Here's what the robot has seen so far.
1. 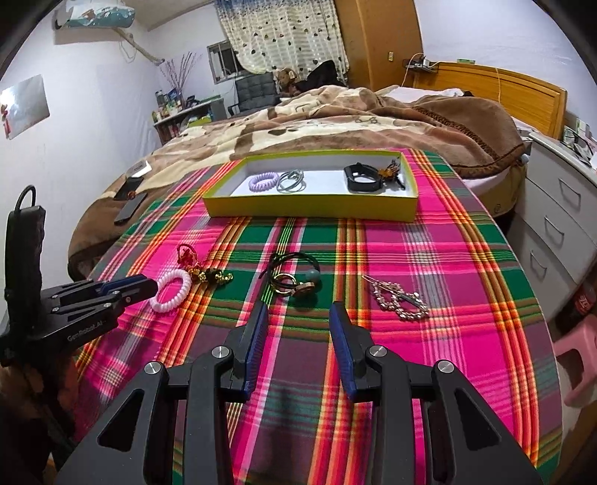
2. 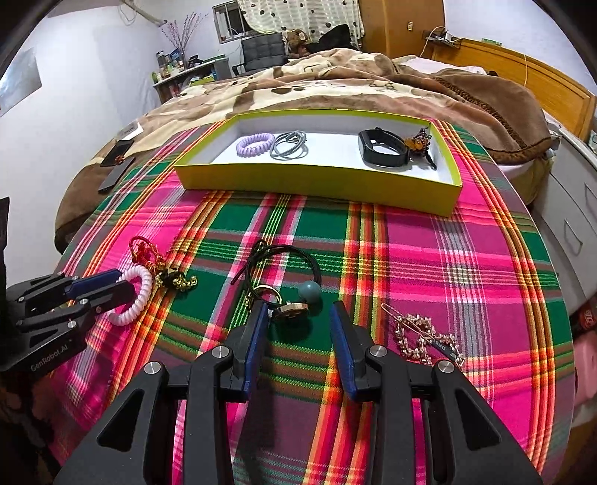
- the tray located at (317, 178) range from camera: 178 mm
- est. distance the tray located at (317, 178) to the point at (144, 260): 164 mm
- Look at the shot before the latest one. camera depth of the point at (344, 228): 249 mm
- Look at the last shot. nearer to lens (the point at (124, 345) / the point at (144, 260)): the point at (124, 345)
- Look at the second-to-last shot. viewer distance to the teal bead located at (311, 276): 194 mm
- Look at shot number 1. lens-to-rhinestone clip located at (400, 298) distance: 171 mm
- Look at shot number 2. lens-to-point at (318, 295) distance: 128 mm
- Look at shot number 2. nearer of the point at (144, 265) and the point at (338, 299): the point at (338, 299)
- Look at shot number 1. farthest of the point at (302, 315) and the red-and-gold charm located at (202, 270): the red-and-gold charm located at (202, 270)
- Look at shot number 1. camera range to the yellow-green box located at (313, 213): 270 mm
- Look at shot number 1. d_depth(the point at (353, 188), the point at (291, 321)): 122 mm
